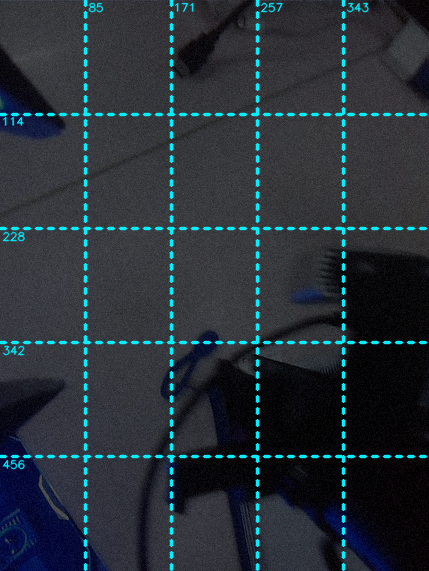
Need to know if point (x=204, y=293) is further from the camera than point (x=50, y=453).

yep

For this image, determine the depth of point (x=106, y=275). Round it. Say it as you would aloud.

twelve inches

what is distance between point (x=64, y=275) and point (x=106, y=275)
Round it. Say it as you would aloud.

one inch

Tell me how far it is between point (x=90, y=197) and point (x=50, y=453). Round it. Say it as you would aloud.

seven inches

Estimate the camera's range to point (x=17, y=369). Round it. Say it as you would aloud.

eleven inches

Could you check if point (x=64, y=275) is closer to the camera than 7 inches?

nope

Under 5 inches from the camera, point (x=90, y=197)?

nope

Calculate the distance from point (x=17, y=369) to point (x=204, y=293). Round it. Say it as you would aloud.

six inches

